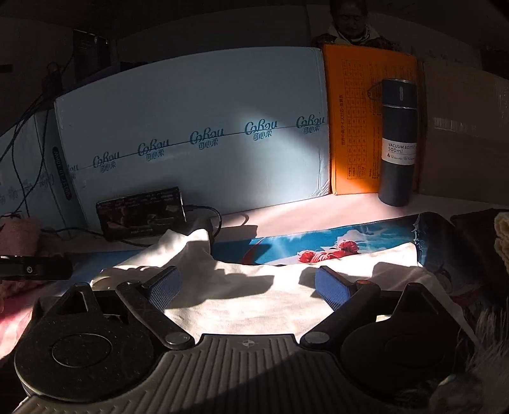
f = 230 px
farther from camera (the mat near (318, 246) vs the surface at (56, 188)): surface at (56, 188)
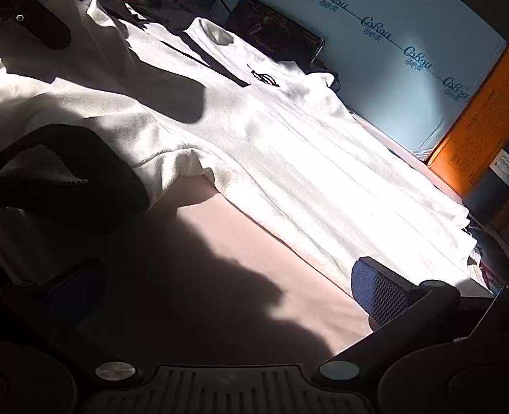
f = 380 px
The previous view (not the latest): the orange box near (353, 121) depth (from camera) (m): 0.360
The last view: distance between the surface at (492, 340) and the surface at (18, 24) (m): 0.254
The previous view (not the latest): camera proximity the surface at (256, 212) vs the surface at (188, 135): surface at (188, 135)
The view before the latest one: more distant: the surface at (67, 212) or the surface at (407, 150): surface at (67, 212)
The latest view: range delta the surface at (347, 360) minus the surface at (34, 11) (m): -0.099
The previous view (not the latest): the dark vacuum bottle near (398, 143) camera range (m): 0.312
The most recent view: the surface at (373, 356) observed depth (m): 0.067
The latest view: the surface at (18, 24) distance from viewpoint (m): 0.173
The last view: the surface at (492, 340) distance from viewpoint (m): 0.066
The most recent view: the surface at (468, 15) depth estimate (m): 0.496
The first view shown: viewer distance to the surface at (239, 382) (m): 0.043
